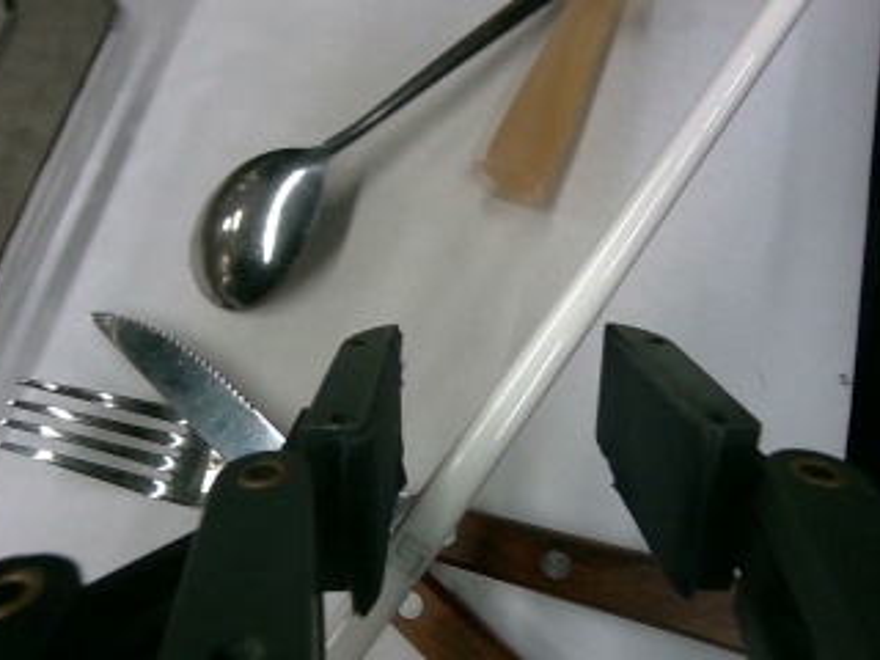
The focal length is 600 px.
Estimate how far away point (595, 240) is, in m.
0.166
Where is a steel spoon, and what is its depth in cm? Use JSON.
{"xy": [262, 229], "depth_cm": 16.7}
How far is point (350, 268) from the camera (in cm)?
17.2
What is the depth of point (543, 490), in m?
0.149
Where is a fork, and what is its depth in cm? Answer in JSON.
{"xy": [97, 441], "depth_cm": 16.2}
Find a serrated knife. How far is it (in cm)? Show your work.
Pixel: (180, 378)
Opposite edges: (167, 400), (204, 363)
Apparent size = √((204 − 167)² + (400 − 363)²) = 52 px
Actual size ≈ 1.4 cm
Depth = focal length × actual size ÷ apparent size = 600 × 1.4 ÷ 52 = 16.2 cm
